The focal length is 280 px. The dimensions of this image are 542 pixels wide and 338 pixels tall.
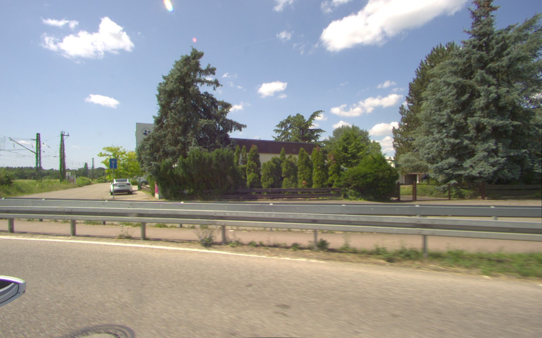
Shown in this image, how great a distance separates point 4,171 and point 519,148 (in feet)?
148

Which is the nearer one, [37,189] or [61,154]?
[37,189]

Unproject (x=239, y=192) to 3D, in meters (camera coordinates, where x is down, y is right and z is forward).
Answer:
(1.06, -1.96, 16.84)

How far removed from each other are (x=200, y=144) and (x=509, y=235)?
1675 cm

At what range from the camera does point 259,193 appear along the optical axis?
1666 cm

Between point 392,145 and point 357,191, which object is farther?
point 392,145

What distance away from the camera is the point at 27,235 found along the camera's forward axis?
6869 mm

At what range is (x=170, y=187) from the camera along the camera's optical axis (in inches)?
654

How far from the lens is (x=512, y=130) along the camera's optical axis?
20041 mm

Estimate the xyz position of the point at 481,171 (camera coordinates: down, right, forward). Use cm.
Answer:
(-17, 1337, 1761)

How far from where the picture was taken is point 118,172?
37679mm

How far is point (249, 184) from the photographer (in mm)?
16530

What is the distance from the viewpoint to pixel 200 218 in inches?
239

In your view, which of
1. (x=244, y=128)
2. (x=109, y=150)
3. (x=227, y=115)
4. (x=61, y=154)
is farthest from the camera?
(x=61, y=154)

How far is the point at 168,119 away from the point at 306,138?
23871 mm

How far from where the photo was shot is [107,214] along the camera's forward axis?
21.8 feet

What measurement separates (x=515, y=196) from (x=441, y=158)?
4.98 meters

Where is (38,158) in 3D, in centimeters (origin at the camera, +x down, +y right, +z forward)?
(-258, -3878, 4617)

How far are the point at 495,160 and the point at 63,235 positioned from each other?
2227 centimetres

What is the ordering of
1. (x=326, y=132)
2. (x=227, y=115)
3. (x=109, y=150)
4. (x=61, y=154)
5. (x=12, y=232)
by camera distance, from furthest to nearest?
1. (x=61, y=154)
2. (x=326, y=132)
3. (x=109, y=150)
4. (x=227, y=115)
5. (x=12, y=232)

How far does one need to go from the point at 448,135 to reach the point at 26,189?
1581 inches

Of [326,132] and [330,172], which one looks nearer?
[330,172]

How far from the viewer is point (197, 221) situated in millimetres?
6052
